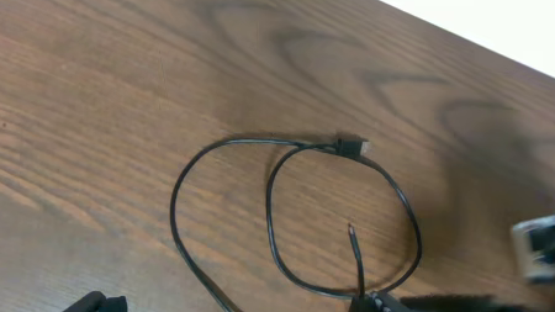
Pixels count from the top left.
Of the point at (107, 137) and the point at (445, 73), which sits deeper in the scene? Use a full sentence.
In terms of distance to the camera, between the point at (107, 137) and the point at (445, 73) the larger belongs to the point at (445, 73).
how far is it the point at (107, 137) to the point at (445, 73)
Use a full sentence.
A string stretched from the point at (107, 137) to the point at (445, 73) would measure 386 mm.
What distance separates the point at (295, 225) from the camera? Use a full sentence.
The picture puts the point at (295, 225) at a depth of 402 mm.
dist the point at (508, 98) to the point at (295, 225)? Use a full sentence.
From the point at (508, 98) to the point at (295, 225) it is 312 mm.
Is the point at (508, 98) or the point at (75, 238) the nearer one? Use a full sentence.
Between the point at (508, 98) and the point at (75, 238), the one closer to the camera is the point at (75, 238).
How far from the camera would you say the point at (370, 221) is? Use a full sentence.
In this image, the depth of the point at (370, 221) is roughly 424 mm.
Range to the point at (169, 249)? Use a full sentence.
The camera is separated from the point at (169, 249) by 364 mm.
